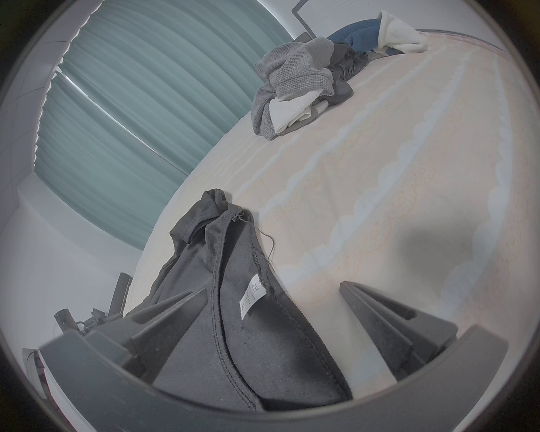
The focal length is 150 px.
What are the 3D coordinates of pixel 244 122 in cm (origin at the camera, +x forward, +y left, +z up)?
(65.8, 12.9, 47.5)

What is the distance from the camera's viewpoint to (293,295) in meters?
0.09

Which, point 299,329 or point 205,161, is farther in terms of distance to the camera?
point 205,161

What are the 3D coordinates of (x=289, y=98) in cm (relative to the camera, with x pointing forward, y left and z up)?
(17.9, -2.9, 17.6)

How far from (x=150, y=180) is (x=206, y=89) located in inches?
43.99

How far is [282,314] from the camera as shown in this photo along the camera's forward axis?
0.08 m

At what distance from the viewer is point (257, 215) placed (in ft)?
0.51

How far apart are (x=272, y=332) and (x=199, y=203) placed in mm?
194

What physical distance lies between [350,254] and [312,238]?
0.097 feet

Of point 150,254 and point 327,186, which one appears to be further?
point 150,254

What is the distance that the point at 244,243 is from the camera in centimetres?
14.2

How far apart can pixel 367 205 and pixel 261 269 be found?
90 mm

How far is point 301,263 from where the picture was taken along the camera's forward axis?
0.10m

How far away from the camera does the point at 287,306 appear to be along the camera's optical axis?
8.4 cm

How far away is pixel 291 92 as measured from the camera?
16.7 centimetres

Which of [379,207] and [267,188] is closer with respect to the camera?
[379,207]

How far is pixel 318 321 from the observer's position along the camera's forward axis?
0.07 meters

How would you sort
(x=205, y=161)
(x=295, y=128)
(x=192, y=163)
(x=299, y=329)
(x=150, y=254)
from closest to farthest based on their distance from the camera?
(x=299, y=329) < (x=295, y=128) < (x=150, y=254) < (x=205, y=161) < (x=192, y=163)

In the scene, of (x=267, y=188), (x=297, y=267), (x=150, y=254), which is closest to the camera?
(x=297, y=267)

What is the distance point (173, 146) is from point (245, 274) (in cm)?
159.9

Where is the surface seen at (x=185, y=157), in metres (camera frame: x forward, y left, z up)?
(1.294, 0.859, 0.602)

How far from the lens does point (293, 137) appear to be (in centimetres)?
20.1

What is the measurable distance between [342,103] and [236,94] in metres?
1.34
